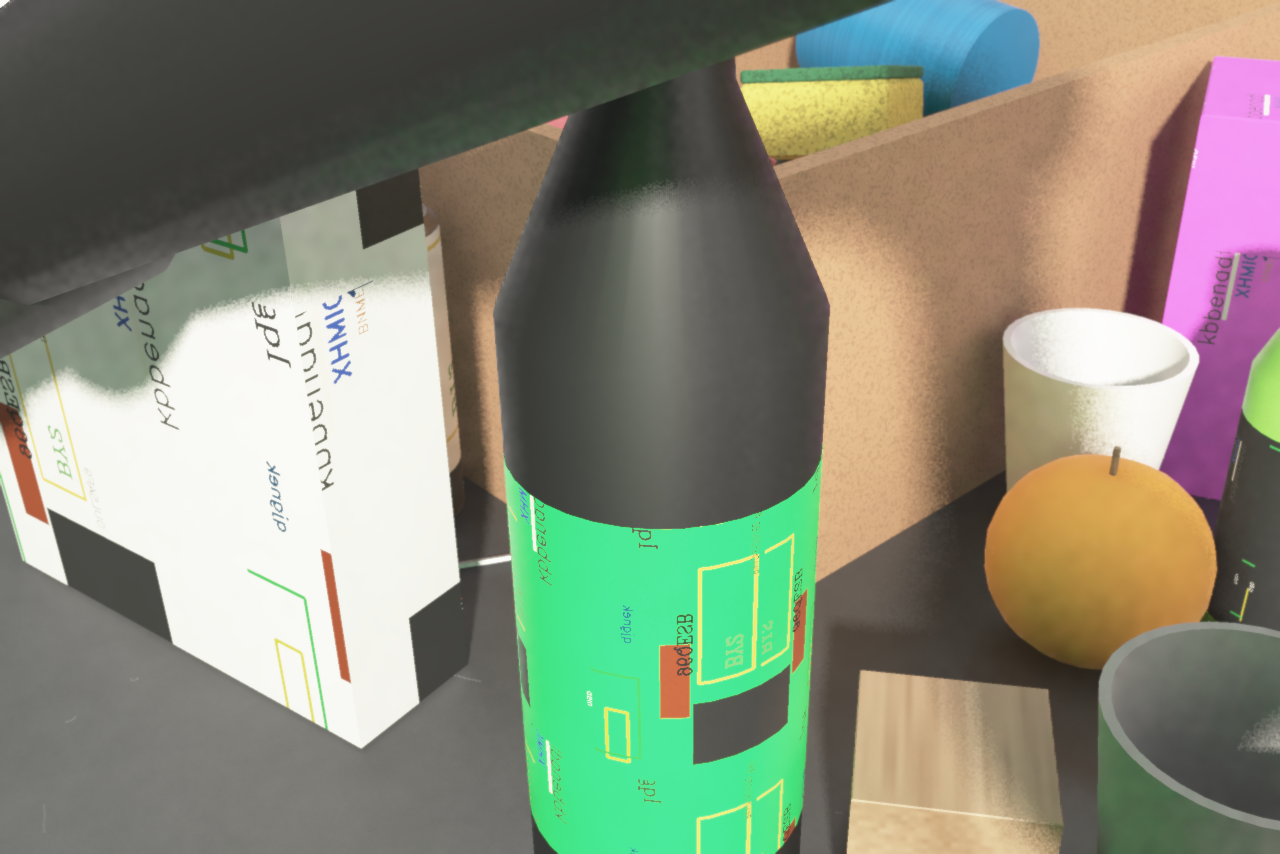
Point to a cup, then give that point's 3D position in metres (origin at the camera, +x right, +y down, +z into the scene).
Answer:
[1086,409], at (0.164, -0.006, 0.500)

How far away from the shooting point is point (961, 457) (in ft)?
1.87

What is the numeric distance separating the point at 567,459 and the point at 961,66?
46.5 centimetres

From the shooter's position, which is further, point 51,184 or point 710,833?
point 710,833

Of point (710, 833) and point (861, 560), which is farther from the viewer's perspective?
point (861, 560)

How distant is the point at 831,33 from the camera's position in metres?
0.73

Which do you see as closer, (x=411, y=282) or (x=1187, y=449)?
(x=411, y=282)

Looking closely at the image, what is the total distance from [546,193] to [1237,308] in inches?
14.00

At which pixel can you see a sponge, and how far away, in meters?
(829,104), 0.597 meters

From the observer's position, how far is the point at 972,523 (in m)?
0.56

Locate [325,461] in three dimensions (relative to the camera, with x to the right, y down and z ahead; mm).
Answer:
(-92, 10, 400)

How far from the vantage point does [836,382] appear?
491mm

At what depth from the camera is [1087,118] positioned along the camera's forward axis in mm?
542

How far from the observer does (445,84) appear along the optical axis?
160 millimetres

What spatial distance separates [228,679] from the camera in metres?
0.48

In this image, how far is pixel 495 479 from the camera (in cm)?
58.4

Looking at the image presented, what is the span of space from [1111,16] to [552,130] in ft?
1.26

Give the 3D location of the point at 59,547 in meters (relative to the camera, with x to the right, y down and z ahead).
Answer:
(-0.224, 0.046, 0.526)

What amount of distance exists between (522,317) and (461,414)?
303 millimetres
